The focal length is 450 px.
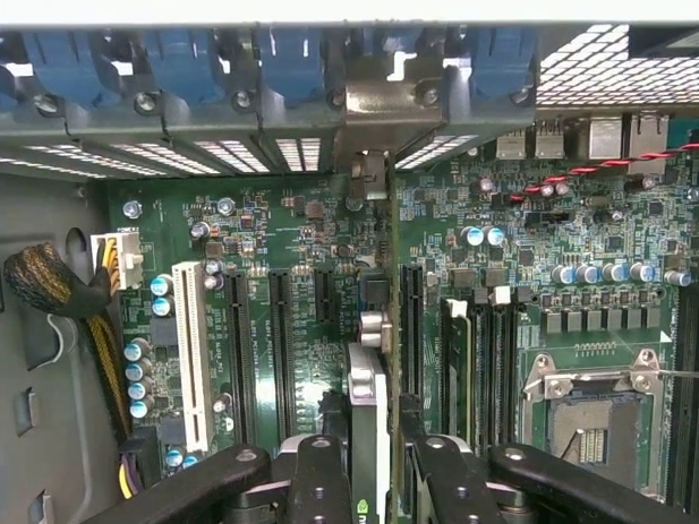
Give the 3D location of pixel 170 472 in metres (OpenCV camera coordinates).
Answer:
(-0.085, 0.101, 0.209)

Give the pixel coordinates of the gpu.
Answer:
[368, 394]

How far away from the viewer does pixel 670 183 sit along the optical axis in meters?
0.22

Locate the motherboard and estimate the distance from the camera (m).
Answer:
(271, 218), 0.207 m

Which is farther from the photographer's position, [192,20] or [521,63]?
[521,63]

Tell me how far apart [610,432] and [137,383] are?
237 mm

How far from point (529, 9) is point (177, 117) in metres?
0.07

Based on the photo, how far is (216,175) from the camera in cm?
20.0

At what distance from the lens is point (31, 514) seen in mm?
150

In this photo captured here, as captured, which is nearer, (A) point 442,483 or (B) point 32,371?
(A) point 442,483

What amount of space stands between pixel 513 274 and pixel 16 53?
20.1cm

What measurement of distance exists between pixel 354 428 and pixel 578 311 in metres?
0.15

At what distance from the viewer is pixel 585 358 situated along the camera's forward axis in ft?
0.74

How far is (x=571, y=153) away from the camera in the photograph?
0.646 ft

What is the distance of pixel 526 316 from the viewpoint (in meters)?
0.22

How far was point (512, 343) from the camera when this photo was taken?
21.8 centimetres

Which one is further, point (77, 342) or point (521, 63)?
point (77, 342)

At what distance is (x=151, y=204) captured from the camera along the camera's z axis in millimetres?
202

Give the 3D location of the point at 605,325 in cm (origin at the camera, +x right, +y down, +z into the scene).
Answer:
(12.7, 3.2, 21.9)
